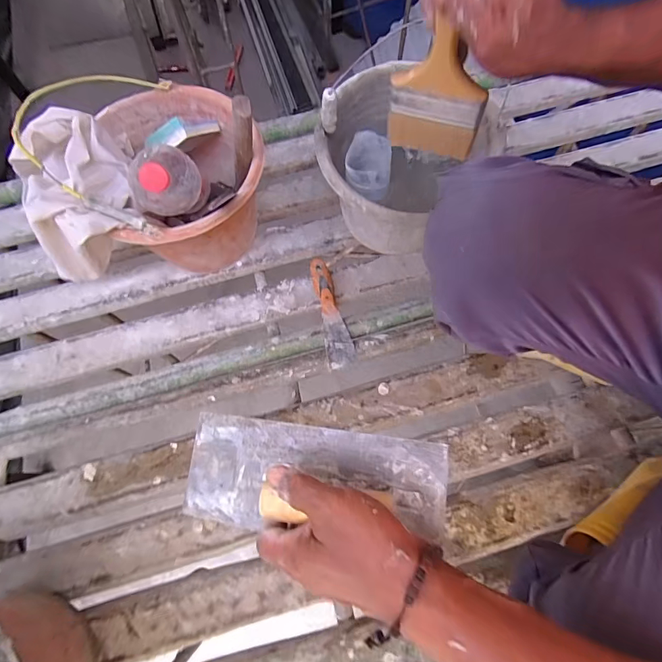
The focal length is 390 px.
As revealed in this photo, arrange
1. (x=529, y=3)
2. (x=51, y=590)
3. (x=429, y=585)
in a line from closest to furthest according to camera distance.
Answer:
1. (x=429, y=585)
2. (x=529, y=3)
3. (x=51, y=590)

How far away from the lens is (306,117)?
826mm

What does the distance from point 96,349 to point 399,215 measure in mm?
558

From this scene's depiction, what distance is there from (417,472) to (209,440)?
0.208 meters

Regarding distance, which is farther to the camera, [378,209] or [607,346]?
[378,209]

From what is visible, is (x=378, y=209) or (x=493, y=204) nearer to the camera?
(x=493, y=204)

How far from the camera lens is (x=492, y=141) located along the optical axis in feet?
1.834

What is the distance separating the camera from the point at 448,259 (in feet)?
1.058

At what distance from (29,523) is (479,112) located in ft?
2.637

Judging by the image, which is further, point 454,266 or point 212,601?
point 212,601

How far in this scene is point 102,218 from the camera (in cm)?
49.1

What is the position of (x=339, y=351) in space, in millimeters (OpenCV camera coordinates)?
(15, 34, 657)

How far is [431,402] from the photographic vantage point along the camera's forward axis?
62.0 cm

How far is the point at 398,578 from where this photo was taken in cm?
23.3

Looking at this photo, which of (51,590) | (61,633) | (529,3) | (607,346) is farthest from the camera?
(51,590)

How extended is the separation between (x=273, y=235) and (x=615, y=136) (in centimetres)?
71.6

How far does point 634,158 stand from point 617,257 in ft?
2.140

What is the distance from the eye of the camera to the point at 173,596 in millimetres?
547

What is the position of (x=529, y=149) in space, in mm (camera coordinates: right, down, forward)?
(405, -370, 777)

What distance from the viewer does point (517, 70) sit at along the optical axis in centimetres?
31.3

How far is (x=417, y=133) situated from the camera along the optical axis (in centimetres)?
43.5

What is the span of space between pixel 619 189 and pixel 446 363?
38.0 cm

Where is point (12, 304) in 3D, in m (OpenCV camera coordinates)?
(-0.579, -0.050, 0.705)
